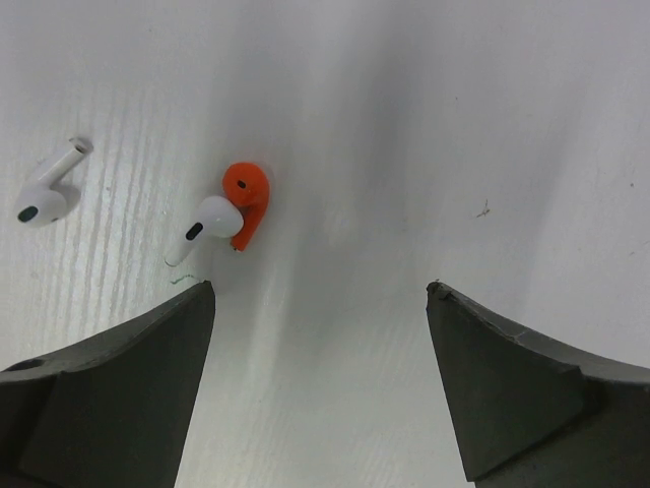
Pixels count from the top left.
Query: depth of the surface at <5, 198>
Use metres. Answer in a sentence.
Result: The range from the camera to the surface at <5, 198> is 0.134 metres.
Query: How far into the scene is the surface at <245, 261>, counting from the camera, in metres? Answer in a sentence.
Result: The surface at <245, 261> is at a depth of 0.154 metres.
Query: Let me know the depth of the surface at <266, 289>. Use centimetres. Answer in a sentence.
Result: The range from the camera to the surface at <266, 289> is 15.9 centimetres.
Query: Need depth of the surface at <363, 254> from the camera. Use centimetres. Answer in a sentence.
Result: The depth of the surface at <363, 254> is 16.2 centimetres.
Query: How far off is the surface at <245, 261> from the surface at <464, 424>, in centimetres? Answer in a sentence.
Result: Taking depth into account, the surface at <464, 424> and the surface at <245, 261> are 9.4 centimetres apart.
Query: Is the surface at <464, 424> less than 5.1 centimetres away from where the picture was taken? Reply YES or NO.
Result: NO.
